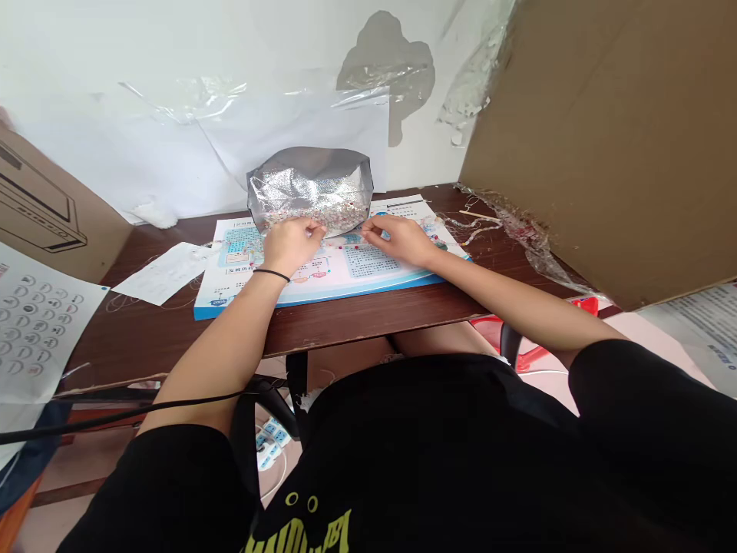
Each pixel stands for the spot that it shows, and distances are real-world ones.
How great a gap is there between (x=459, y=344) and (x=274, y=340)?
33.0 cm

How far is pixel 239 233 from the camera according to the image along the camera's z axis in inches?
18.07

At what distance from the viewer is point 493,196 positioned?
1.556 feet

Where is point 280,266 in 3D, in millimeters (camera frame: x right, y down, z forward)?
(-113, -16, 313)

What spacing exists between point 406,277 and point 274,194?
0.31 metres

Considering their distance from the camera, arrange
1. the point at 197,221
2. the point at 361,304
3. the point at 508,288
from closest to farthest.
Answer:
1. the point at 508,288
2. the point at 361,304
3. the point at 197,221

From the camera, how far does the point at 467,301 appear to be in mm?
342

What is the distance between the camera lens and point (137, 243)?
0.45 m

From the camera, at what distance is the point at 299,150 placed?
14.30 inches

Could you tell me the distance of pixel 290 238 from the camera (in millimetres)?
321

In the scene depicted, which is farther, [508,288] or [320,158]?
[320,158]

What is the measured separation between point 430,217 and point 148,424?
20.34 inches

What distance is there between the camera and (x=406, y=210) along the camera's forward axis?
48.9cm

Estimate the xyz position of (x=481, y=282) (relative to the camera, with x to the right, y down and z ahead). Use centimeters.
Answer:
(13.9, 1.0, 30.2)

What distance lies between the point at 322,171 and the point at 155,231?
0.37 metres

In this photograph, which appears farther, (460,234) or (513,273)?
(460,234)

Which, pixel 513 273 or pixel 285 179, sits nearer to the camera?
pixel 513 273

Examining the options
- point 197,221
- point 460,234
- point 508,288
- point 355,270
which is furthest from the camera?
point 197,221

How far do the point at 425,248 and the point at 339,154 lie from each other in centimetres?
25.0

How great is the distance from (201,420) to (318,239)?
0.30 m

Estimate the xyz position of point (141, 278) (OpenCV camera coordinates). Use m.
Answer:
(-0.371, 0.005, 0.397)

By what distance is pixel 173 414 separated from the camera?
8.58 inches

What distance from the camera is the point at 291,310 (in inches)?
13.42
